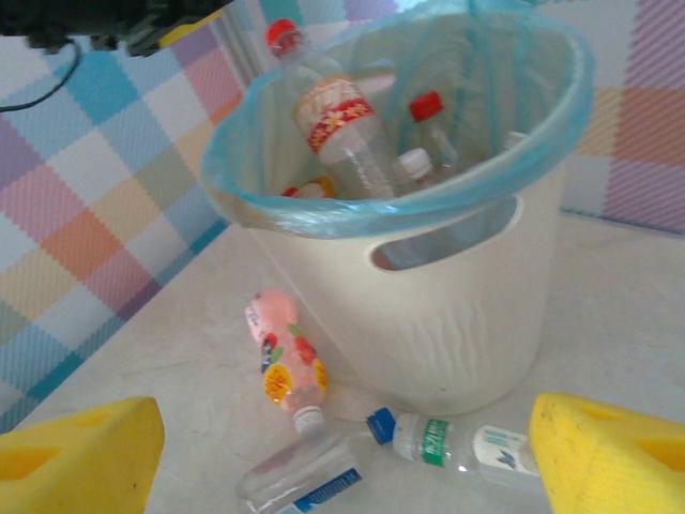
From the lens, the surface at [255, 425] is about 48.6 centimetres away.
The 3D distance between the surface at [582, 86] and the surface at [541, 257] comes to 11.5 centimetres.
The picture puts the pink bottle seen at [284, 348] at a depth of 46.9 centimetres.
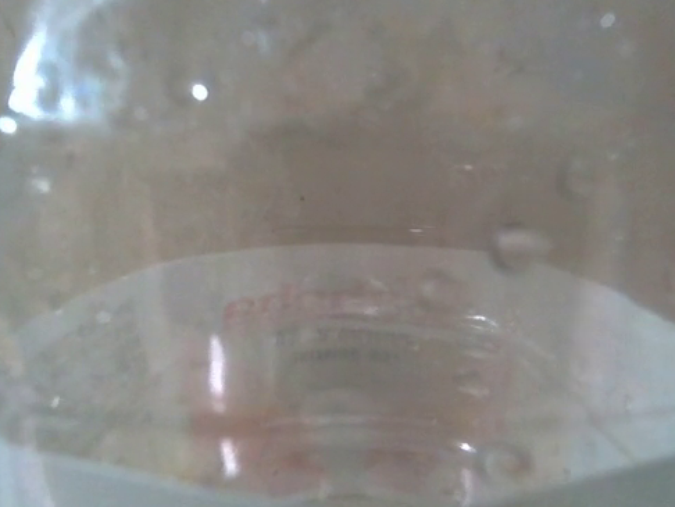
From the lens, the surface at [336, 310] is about 10.4 centimetres away.
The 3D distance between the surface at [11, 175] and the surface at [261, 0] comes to 5.5 centimetres.
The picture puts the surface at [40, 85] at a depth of 9.7 centimetres.
